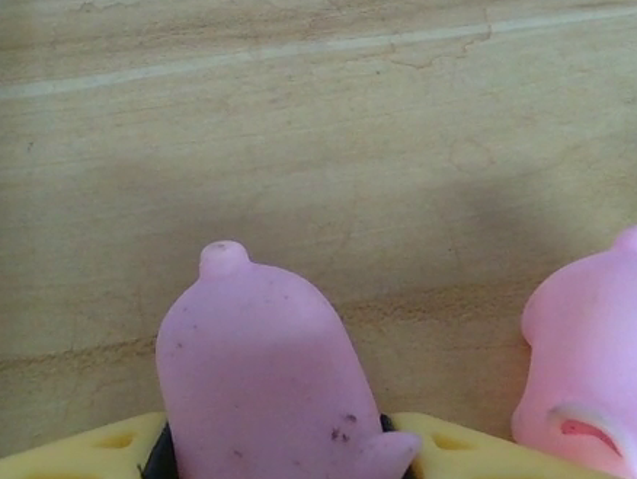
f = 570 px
please estimate depth for the pink pig at pixel (x=263, y=417)
approximately 7.4 centimeters

Compared with the point at (x=172, y=437), is the point at (x=13, y=248) closer to the camera? (Y/N)
N

distance from camera to the point at (x=531, y=380)?
approximately 9.5 centimeters

As seen in the photo, which lies farther from the camera: the point at (x=188, y=166) or the point at (x=61, y=405)?
the point at (x=188, y=166)

